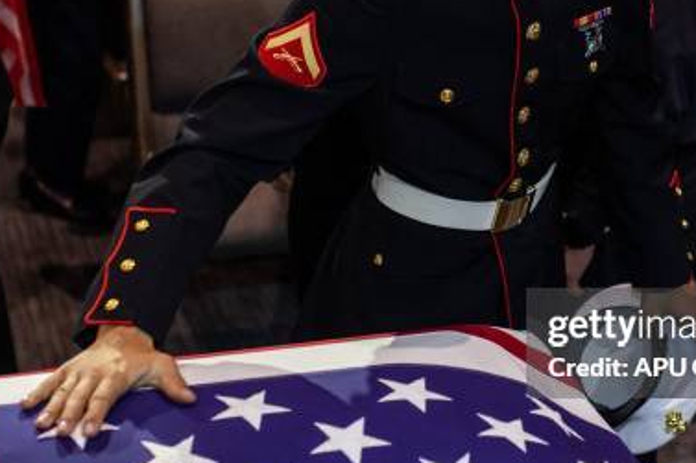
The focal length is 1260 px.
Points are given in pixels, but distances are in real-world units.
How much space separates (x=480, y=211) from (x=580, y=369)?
0.82ft

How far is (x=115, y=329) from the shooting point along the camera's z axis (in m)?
1.39

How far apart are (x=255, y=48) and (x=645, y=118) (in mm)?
574

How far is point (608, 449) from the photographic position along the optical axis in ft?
4.65

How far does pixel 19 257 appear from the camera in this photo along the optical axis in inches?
153

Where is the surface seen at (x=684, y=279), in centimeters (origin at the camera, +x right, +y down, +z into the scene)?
(50, 7, 183)

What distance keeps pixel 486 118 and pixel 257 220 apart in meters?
1.48

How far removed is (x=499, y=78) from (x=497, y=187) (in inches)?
6.6

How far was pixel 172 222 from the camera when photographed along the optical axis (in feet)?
4.76

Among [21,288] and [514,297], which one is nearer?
[514,297]

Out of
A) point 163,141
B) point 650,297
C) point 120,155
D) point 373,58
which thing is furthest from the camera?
point 120,155

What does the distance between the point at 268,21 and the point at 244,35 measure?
75mm

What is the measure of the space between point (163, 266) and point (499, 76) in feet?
1.59

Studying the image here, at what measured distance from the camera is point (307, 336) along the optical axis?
1898mm

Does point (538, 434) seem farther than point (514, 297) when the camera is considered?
No

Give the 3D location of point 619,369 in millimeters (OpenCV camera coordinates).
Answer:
(365, 186, 1675)

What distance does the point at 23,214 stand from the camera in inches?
164

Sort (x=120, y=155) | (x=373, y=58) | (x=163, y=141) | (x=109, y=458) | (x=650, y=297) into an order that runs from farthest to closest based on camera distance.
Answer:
(x=120, y=155), (x=163, y=141), (x=650, y=297), (x=373, y=58), (x=109, y=458)

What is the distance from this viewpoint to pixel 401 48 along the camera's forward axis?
1.54 metres

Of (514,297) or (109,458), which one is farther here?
(514,297)

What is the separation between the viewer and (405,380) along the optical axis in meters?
1.45

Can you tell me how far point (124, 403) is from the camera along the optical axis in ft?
4.45

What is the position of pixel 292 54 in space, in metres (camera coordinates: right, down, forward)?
(-0.07, -0.21, 1.49)
